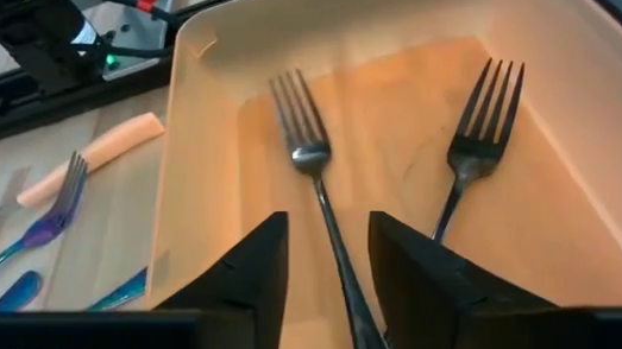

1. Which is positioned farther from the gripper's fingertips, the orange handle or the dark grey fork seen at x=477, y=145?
The orange handle
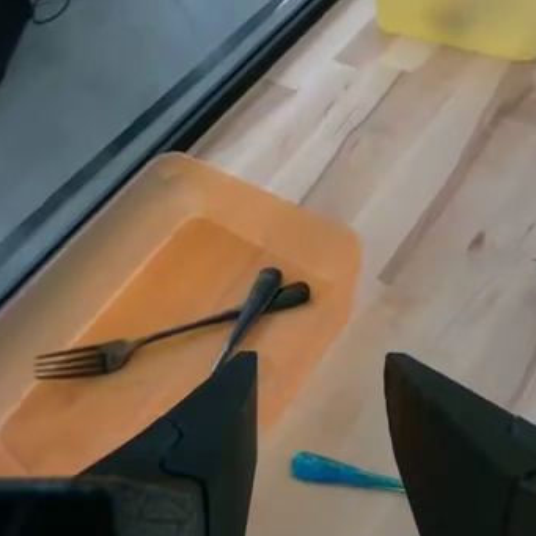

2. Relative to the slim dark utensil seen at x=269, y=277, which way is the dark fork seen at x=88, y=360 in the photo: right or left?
Left
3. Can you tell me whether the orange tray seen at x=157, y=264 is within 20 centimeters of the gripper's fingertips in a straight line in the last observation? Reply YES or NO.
NO
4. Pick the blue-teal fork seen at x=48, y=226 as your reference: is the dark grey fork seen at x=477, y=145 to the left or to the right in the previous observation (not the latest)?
Right
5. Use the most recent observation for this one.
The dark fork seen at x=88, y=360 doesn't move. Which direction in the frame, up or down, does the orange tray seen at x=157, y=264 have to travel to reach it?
Down
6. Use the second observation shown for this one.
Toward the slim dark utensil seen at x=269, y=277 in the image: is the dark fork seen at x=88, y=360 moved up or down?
Up
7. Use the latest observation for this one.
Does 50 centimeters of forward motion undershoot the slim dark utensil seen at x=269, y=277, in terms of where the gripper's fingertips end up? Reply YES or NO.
NO
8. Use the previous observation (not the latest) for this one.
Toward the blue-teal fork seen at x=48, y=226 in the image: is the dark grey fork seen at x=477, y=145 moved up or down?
Down
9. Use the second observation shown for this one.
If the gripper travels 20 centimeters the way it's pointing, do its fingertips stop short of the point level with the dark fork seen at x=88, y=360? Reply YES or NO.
YES
